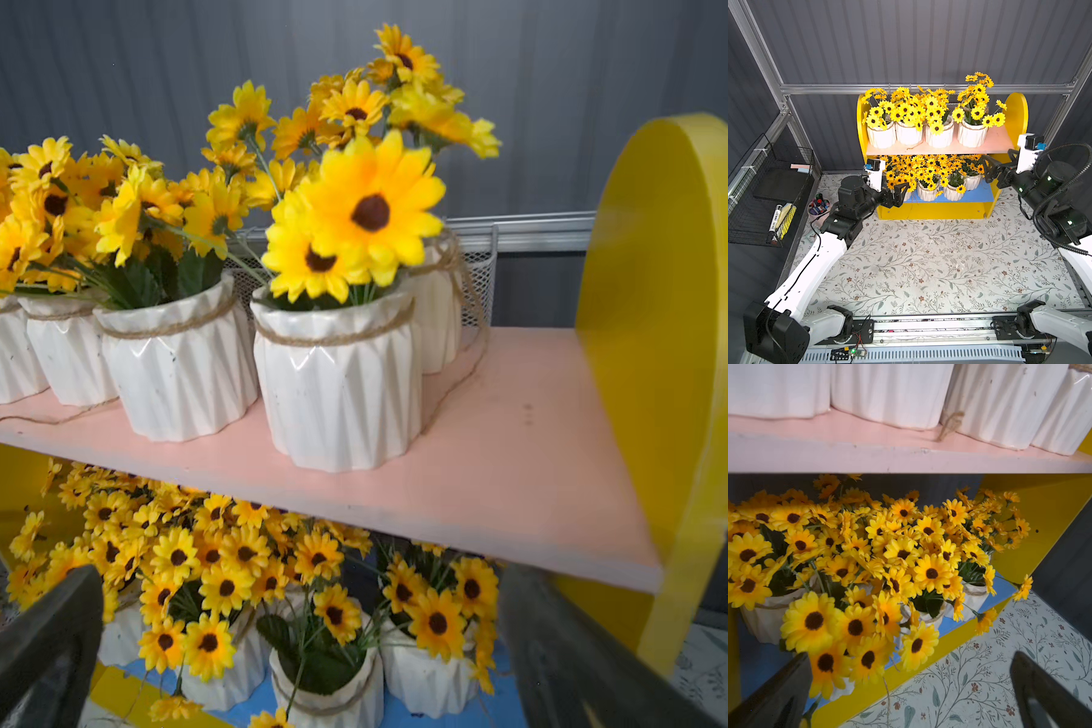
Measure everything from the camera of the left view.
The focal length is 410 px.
Tell me whether the hand should shift up or down, as the wrist camera sees it, to point at the shelves located at 676,314. -> up
Which side of the fingers is the shelves located at 676,314 on, and how far over? -> right 13.6 centimeters
Would the shelves located at 676,314 remain out ahead of the end effector after it moves 3 centimeters forward? -> yes
